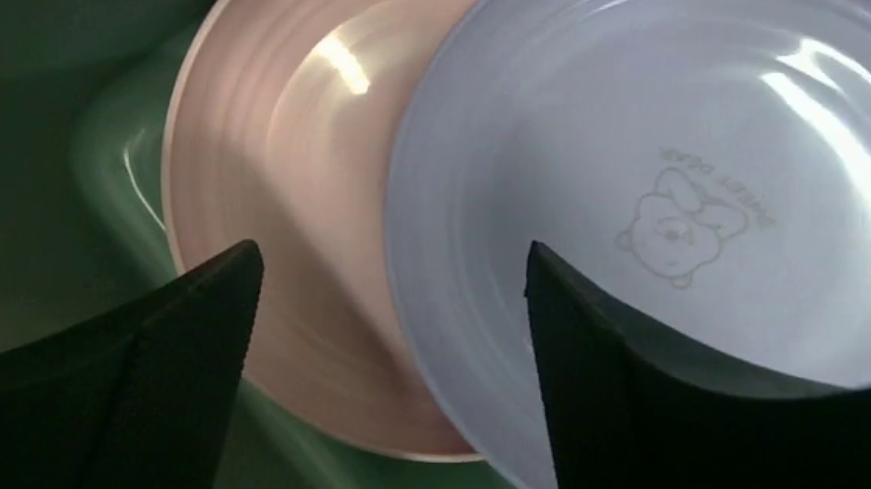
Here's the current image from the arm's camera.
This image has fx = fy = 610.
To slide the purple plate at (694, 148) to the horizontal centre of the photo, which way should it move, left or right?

left

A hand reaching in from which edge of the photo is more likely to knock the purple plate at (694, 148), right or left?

right

